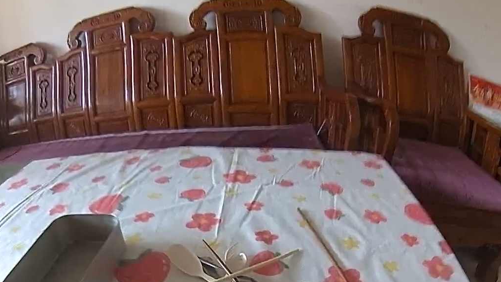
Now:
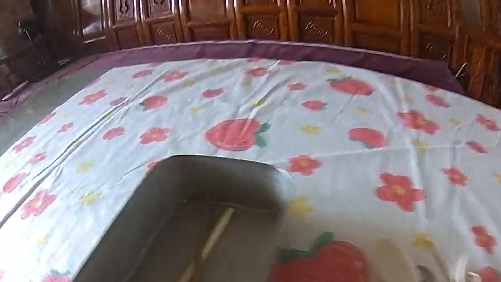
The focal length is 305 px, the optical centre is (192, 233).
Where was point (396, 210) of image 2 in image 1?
[197, 232]
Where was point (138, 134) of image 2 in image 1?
[48, 209]
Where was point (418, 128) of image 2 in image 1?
[236, 181]
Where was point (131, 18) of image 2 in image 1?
[49, 113]
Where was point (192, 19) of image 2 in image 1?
[98, 115]
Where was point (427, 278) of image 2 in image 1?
[206, 262]
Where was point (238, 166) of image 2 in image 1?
[97, 218]
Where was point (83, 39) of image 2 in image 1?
[9, 131]
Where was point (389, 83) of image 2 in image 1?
[229, 154]
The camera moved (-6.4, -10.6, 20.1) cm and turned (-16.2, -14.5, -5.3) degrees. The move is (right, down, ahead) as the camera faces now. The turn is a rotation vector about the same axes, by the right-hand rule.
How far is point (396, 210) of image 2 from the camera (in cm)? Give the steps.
Same point in image 1: (197, 232)
Lens distortion: too large to triangulate
Depth by eye: about 24.5 cm
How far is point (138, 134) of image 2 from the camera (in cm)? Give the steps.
Same point in image 1: (48, 209)
Lens distortion: too large to triangulate
Depth by eye: about 42.4 cm
